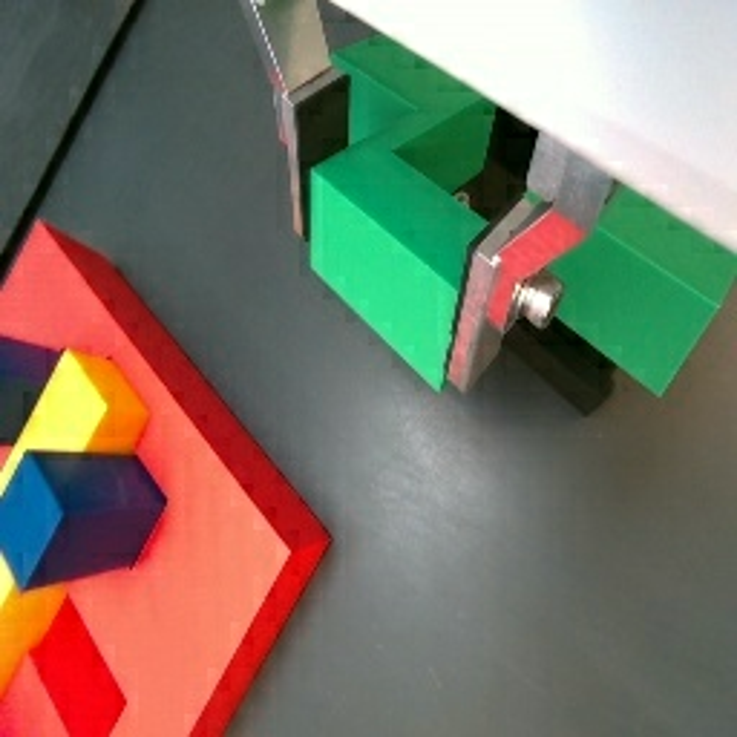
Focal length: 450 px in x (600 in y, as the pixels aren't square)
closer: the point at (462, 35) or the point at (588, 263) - the point at (462, 35)
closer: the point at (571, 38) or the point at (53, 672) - the point at (571, 38)
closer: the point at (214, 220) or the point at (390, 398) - the point at (390, 398)
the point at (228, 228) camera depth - 301 millimeters
